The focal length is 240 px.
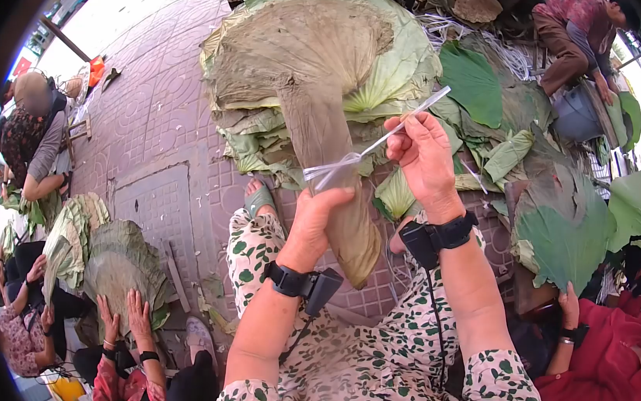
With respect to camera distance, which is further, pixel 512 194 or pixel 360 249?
pixel 512 194

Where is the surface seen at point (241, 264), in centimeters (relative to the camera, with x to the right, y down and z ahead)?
(-11.7, 9.0, 32.7)

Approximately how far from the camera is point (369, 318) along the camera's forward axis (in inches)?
26.36

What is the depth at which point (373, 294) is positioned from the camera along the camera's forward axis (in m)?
0.711

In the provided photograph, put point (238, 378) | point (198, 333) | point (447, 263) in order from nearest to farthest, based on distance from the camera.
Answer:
point (238, 378), point (447, 263), point (198, 333)

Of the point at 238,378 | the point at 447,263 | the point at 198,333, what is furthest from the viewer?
the point at 198,333

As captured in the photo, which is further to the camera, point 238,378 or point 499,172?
point 499,172

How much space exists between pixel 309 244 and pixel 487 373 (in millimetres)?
275

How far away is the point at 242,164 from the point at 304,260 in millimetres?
574

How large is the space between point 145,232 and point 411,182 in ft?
3.230

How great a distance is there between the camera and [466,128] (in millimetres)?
749

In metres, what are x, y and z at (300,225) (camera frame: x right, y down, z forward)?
(-0.025, 0.031, 0.297)

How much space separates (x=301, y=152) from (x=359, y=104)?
0.201 meters

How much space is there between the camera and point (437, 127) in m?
0.268

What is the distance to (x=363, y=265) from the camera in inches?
12.80

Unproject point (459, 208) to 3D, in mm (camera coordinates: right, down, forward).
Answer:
(171, 7, 262)

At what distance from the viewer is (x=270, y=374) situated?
10.49 inches

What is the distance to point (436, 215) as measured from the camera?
10.94 inches

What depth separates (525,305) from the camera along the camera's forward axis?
381mm

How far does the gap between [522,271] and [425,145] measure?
1.450 ft

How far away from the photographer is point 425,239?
0.286 m

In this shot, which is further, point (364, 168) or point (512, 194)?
point (364, 168)

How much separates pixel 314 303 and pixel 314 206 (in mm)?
134
